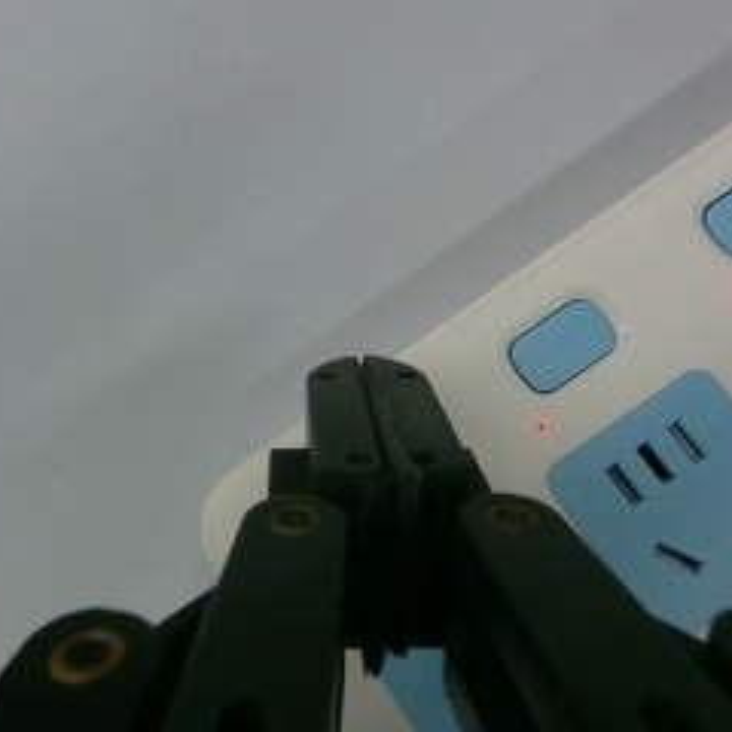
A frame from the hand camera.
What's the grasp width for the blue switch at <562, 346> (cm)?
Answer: 1.1 centimetres
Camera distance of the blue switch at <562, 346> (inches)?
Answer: 4.6 inches
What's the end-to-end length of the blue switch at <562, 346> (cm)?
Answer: 1.8 centimetres
